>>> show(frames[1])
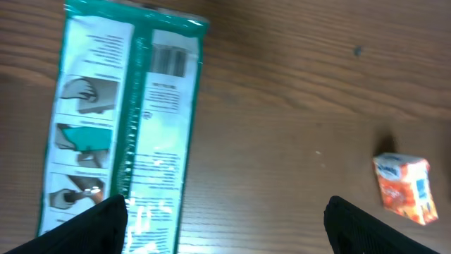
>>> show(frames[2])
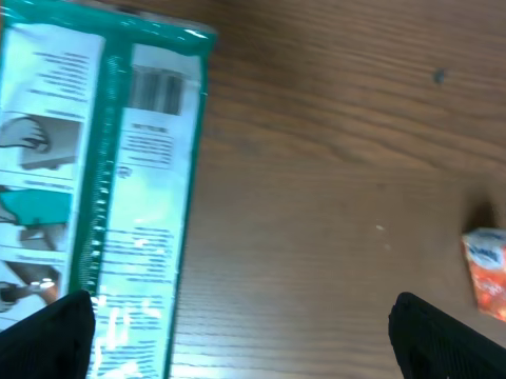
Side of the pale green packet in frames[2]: left.
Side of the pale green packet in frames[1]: left.
